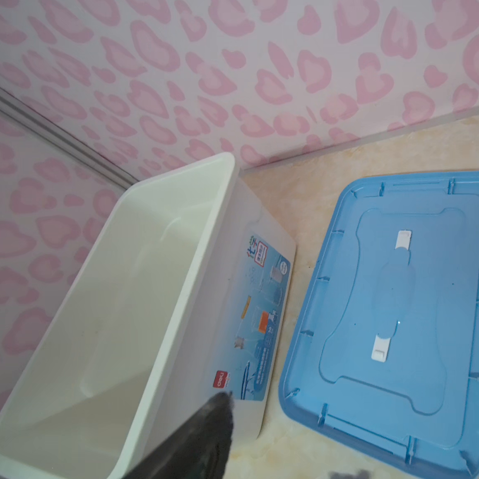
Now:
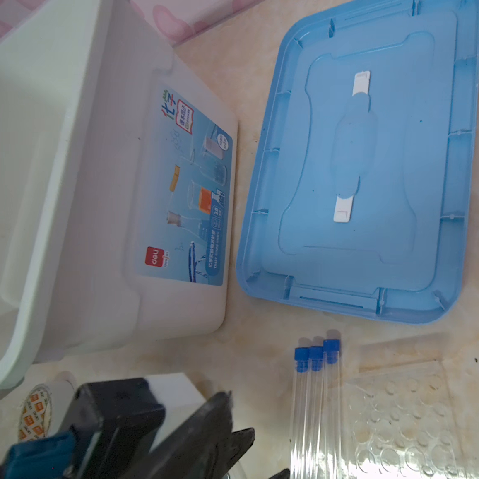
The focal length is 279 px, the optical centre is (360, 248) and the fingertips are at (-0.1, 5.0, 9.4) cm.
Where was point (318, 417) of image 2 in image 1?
out of view
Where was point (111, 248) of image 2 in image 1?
[193, 376]
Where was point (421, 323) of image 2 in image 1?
out of view
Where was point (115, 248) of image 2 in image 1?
[196, 375]
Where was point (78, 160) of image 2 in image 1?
[191, 308]
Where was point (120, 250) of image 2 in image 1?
[198, 376]
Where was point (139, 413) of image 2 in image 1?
out of view
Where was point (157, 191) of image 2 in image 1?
[232, 321]
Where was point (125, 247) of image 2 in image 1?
[202, 373]
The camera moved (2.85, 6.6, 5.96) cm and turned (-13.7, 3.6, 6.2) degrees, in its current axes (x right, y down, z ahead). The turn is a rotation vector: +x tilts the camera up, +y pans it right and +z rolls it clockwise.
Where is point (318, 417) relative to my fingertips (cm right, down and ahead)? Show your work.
In image 1: out of view, so can't triangulate
Estimated depth ≈ 26.3 cm
Right of the camera ≈ -3.9 cm
Down from the camera ≈ 14.9 cm
Offset = (right, down, depth) − fingertips = (-3.9, 14.9, 26.3) − (-0.1, 5.0, 9.4) = (-3.8, 9.9, 16.9) cm
Between the fingers? no
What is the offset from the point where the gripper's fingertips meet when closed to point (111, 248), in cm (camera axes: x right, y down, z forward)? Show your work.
In image 1: (193, 376)
Lens distortion: small
Corrected for the turn = (193, 376) rotated by (13.7, -3.6, -6.2) degrees = (194, 322)
Shift in x = 194 − 111 = 83 px
Pixels from centre = 194 − 360 = -166 px
Depth = (focal length × move right − pixels from centre × move ahead) / shift = (279 × 2.85 − (-166) × 5.96) / 83 = (795.15 − (-989.36)) / 83 = 1784.51 / 83 = 21.5 cm
Right of the camera = (x − centre x) × depth / focal length = (111 − 360) × 21.5 / 279 = -19.2 cm
Down from the camera = (y − centre y) × depth / focal length = (248 − 248) × 21.5 / 279 = 0.0 cm
Offset = (right, down, depth) − fingertips = (-19.2, 0.0, 21.5) − (-0.1, 5.0, 9.4) = (-19.1, -5.0, 12.1) cm
Between the fingers? no
